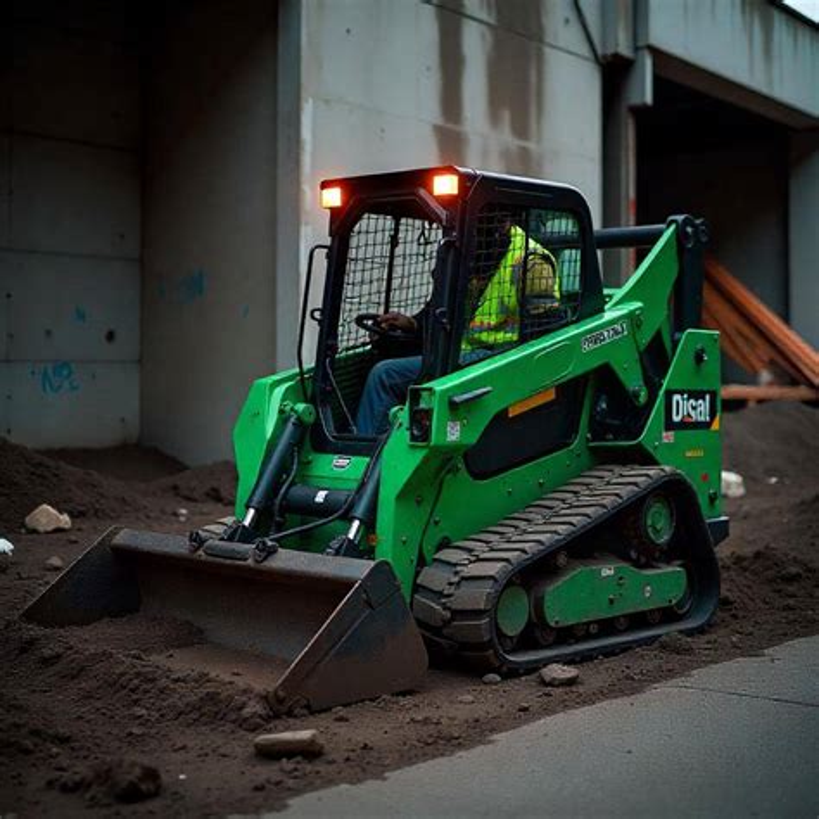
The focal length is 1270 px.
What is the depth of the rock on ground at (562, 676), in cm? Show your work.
Endpoints: (539, 675), (580, 675)
Real size ≈ 18.7 cm
Size in the image = 580 − 539 = 41 px
Distance = focal length × real size / size in the image = 1270 × 18.7 / 41 = 579.2 cm
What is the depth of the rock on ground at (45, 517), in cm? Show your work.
Endpoints: (24, 522), (71, 520)
Real size ≈ 35.4 cm
Size in the image = √((71 − 24)² + (522 − 520)²) = 47 px
Distance = focal length × real size / size in the image = 1270 × 35.4 / 47 = 956.6 cm
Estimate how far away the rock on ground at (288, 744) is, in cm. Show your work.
Endpoints: (253, 747), (322, 742)
Real size ≈ 24.8 cm
Size in the image = √((322 − 253)² + (747 − 742)²) = 69 px
Distance = focal length × real size / size in the image = 1270 × 24.8 / 69 = 456.5 cm
